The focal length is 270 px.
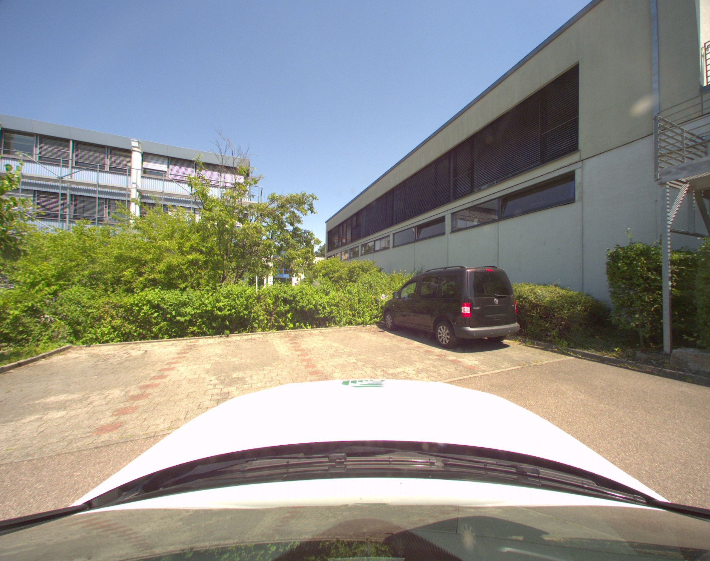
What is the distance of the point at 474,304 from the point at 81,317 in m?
9.34

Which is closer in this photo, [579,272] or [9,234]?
[9,234]

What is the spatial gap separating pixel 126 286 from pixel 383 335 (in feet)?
24.1

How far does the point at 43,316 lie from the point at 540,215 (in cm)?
1430

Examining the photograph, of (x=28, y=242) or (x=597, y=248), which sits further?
(x=597, y=248)

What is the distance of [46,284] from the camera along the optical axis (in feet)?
24.4

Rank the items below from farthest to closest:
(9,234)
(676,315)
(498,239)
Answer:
(498,239)
(676,315)
(9,234)

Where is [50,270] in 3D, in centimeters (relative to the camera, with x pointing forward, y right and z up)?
(736, -858, 24)

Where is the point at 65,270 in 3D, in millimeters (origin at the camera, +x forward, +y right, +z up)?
(7486, -8301, 238)

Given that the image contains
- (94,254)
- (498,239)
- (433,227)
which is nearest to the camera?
(94,254)

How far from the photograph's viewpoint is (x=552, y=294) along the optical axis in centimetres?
619

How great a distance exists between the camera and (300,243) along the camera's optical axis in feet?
39.5

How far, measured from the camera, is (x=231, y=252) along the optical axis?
33.3 ft

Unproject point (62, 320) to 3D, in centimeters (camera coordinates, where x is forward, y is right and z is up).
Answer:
(664, -744, -103)

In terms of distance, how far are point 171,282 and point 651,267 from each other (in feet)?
37.5

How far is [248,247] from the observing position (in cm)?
1082

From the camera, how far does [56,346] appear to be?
19.6 ft

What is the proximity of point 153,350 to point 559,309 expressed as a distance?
9.46 m

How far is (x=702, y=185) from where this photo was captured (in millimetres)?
4913

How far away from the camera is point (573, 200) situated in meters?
8.04

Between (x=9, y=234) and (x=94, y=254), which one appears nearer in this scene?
(x=9, y=234)

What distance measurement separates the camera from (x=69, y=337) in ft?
20.9

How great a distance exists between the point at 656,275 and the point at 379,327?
6502mm
